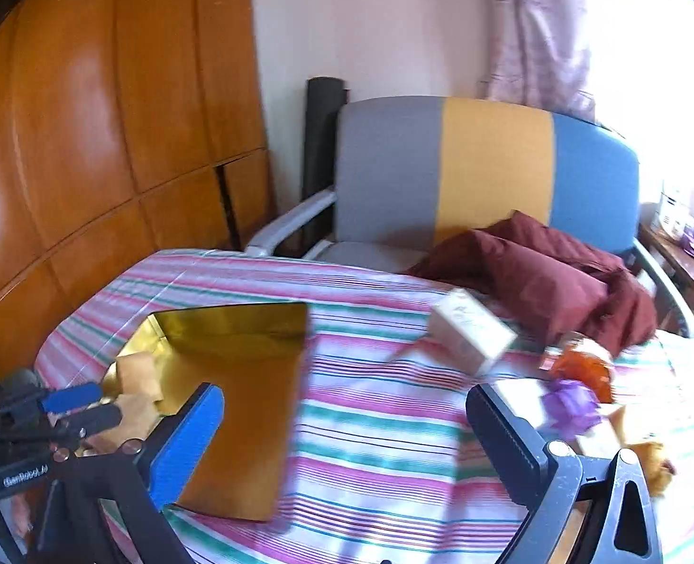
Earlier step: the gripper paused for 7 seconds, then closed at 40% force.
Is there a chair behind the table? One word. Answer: Yes
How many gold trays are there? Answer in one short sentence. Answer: There is one gold tray.
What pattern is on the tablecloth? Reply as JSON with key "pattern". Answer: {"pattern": "stripes"}
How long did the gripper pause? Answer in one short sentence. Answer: The gripper paused for 7 seconds.
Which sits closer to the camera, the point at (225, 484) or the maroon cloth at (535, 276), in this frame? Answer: the point at (225, 484)
